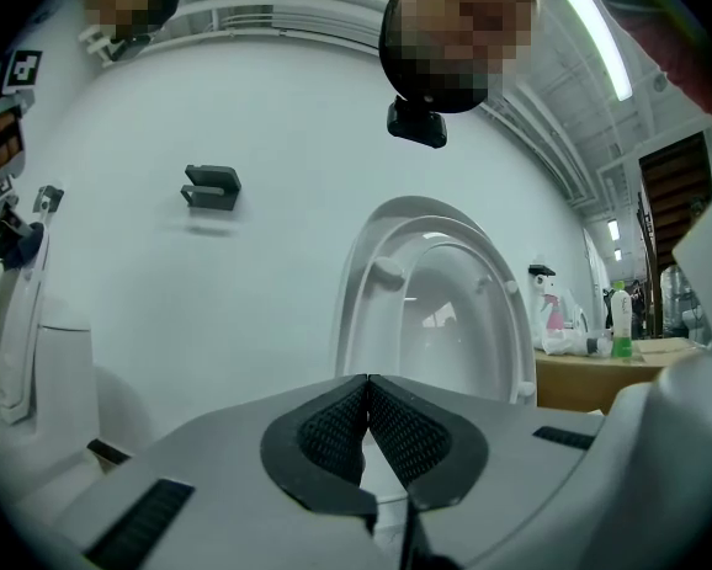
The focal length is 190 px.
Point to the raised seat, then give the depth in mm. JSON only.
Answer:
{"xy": [446, 312], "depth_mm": 332}

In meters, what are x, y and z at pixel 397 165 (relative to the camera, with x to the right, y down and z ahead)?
(0.184, -0.550, 0.750)

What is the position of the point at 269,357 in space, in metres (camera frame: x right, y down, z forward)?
(-0.262, 0.218, 0.511)

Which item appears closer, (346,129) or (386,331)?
(386,331)

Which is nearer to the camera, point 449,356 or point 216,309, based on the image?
point 449,356

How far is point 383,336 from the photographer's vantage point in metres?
0.233

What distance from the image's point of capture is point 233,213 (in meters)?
0.542

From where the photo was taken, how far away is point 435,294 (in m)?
0.338

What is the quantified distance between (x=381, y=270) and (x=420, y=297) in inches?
4.99

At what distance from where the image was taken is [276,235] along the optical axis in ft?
1.870

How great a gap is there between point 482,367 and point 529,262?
3.979 ft

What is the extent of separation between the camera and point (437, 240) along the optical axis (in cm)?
29.5

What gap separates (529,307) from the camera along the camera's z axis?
2.994 ft

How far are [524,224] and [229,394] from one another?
75.40 inches

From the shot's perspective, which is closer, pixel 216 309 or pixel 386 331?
pixel 386 331

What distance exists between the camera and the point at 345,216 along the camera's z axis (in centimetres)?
64.2

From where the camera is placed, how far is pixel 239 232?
0.541 m

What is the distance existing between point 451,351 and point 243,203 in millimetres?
735
